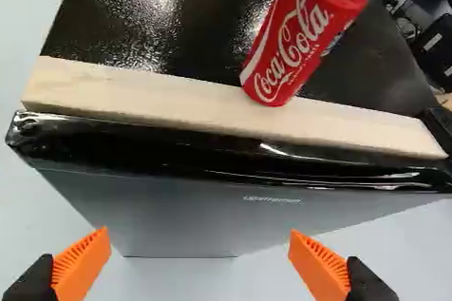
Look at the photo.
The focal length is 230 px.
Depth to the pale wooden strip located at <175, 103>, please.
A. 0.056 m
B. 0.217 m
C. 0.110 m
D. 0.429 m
B.
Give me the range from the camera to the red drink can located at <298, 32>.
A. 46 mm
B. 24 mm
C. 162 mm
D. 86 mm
C.
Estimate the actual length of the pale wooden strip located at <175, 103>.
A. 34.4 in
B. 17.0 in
B.
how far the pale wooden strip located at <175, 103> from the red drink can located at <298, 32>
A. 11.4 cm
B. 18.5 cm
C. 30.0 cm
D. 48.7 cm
A.
